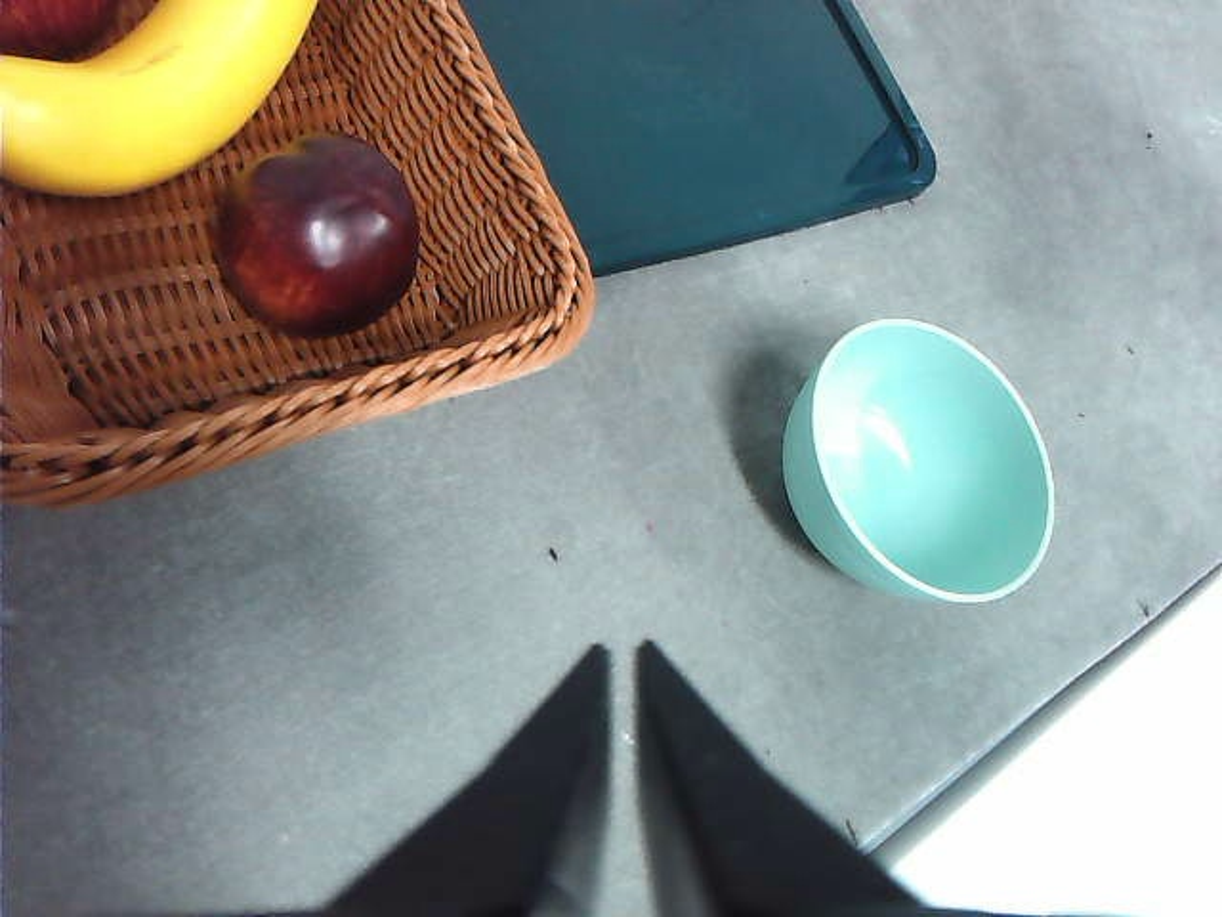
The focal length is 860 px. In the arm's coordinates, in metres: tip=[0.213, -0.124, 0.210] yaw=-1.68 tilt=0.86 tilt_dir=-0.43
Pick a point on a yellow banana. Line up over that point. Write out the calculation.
Yellow banana: pixel (144, 85)
Going straight down, the gripper lands at: (424, 787)
Gap right in the picture ≈ -0.117 m
Gap up in the picture ≈ 0.196 m
Picture right, in the arm's axes = (cos(yaw), sin(yaw)) = (cos(-1.68), sin(-1.68)) = (-0.109, -0.994)
Picture up, in the arm's axes = (-sin(yaw), cos(yaw)) = (0.994, -0.109)
Move = gap right × picture right + gap up × picture up = -0.117 × (-0.109, -0.994) + 0.196 × (0.994, -0.109) = (0.208, 0.095) m
Goal = tip + move = (0.213, -0.124) + (0.208, 0.095) = (0.421, -0.029) m
Distance to move = √(0.208² + 0.095²) = 0.229 m
Lined up before the move (within 0.02 m)? 0.229 ≥ 0.02, so no
